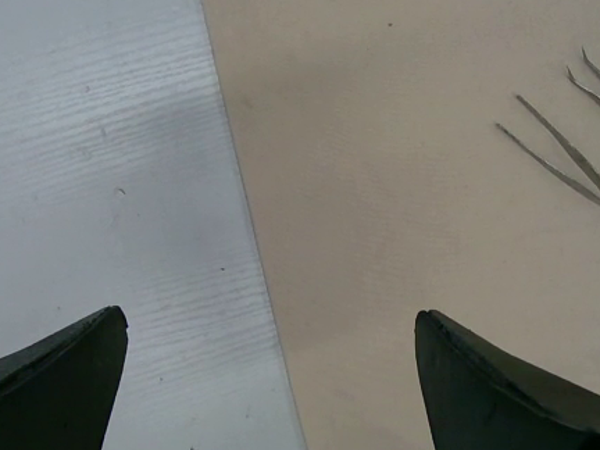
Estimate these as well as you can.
> Checking: how far is the cloth seen at (404,85) from my camera right now (inches)? Use a full sentence.
Relative to the camera, the cloth seen at (404,85) sits at a depth of 12.2 inches.
> 7 inches: is the spot at pixel (445,49) farther than that from the camera? True or false?
true
> Camera-to-spot at pixel (393,170) range (inches)? Use a full sentence.
The spot at pixel (393,170) sits 12.5 inches from the camera.
> Need depth of the spot at pixel (434,331) from the camera. Use inches. Use a full sentence.
From the viewpoint of this photo, the spot at pixel (434,331) is 5.1 inches away.
> distance from camera to the spot at pixel (402,286) (inches)? Use a full sentence.
The distance between the lens and the spot at pixel (402,286) is 13.0 inches.
> what depth is the spot at pixel (199,349) at
Use inches. Use a full sentence.
In this image, the depth of the spot at pixel (199,349) is roughly 12.3 inches.
> How far do you reckon the spot at pixel (402,286) is from the cloth seen at (404,85) (inches)? Use a full sentence.
The distance from the spot at pixel (402,286) to the cloth seen at (404,85) is 4.6 inches.
> So how far away from us is the spot at pixel (503,75) in this picture (inches)? Use a full sentence.
The spot at pixel (503,75) is at a depth of 12.6 inches.
